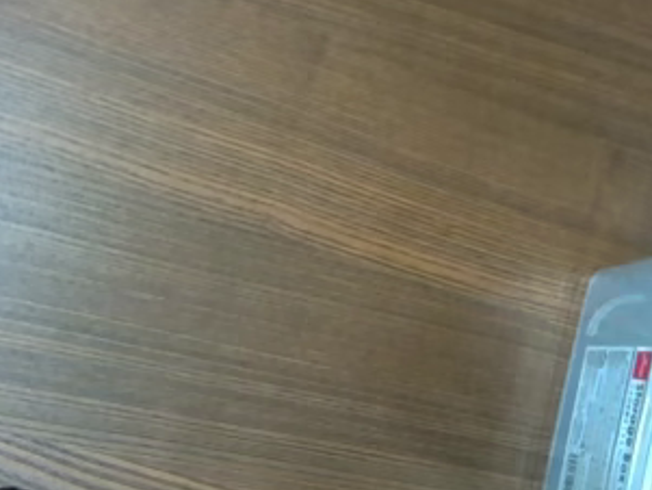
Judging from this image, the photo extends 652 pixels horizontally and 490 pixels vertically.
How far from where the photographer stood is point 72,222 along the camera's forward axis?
0.325 metres

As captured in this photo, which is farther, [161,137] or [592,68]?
[592,68]

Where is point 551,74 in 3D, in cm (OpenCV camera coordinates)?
(12.0, -9.0, 36.8)

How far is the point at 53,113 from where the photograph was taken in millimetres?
328

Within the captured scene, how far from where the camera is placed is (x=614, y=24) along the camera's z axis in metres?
0.377

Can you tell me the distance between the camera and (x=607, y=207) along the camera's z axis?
36.6 cm

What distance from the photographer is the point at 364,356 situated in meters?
0.339

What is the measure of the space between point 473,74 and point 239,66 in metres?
0.118

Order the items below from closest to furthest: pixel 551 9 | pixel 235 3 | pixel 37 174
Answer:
pixel 37 174
pixel 235 3
pixel 551 9

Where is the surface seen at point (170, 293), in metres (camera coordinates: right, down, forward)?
(-0.071, 0.023, 0.328)

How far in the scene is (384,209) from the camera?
34.7cm

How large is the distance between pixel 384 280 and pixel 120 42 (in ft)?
0.544

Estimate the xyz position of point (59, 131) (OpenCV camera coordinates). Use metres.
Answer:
(-0.119, -0.051, 0.328)

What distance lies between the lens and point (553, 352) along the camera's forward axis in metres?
0.354

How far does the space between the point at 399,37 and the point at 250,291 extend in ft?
0.483

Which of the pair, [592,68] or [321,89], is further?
[592,68]

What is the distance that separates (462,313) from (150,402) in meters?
0.155

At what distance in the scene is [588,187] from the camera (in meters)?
0.365

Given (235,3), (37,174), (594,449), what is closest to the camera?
(594,449)

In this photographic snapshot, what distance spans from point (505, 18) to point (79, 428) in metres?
0.290

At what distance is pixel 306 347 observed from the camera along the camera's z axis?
0.335m

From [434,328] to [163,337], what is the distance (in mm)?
129

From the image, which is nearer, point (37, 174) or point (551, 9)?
point (37, 174)
